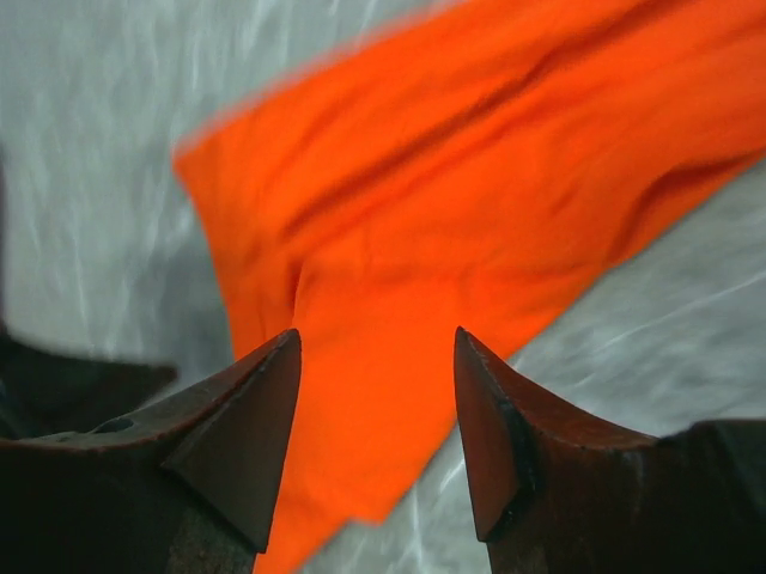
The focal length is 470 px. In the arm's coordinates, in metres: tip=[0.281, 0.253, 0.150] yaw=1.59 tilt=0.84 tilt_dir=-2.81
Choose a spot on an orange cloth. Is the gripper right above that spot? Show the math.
Orange cloth: pixel (456, 176)
Going straight down, the gripper lands at: (462, 296)
Error right in the picture: about -0.004 m
Error up in the picture: about 0.070 m
Picture right, in the arm's axes = (cos(yaw), sin(yaw)) = (cos(1.59), sin(1.59)) = (-0.019, 1.000)
Picture up, in the arm's axes = (-sin(yaw), cos(yaw)) = (-1.000, -0.019)
Move = error right * picture right + error up * picture up = -0.004 * (-0.019, 1.000) + 0.070 * (-1.000, -0.019) = (-0.070, -0.005) m
Goal = tip + move = (0.281, 0.253) + (-0.070, -0.005) = (0.211, 0.248) m
Distance to move = sqrt((-0.070)^2 + (-0.005)^2) = 0.070 m
Lined up (within 0.02 m)? 0.070 >= 0.02, so no
